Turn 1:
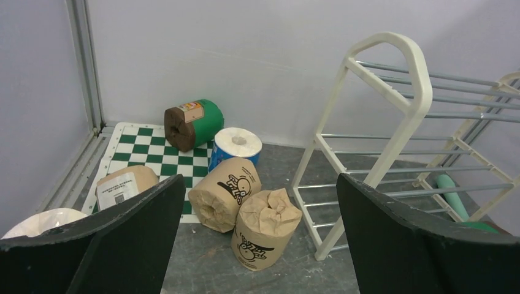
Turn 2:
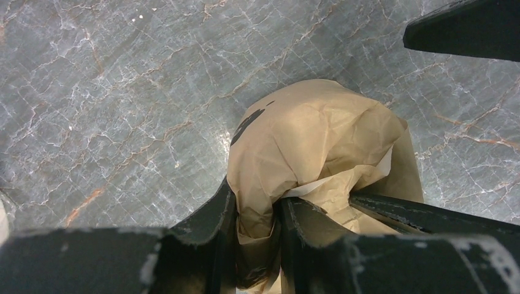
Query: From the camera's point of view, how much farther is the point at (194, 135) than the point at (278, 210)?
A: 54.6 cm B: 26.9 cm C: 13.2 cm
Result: C
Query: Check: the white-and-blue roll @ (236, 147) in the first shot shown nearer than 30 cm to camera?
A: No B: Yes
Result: A
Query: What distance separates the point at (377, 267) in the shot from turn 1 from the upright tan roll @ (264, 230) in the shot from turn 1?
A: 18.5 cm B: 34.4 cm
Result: B
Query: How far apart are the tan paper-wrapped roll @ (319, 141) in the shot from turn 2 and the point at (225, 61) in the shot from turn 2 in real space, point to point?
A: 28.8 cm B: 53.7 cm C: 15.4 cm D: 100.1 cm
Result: C
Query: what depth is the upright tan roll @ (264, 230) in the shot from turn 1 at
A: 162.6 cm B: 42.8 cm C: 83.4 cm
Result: B
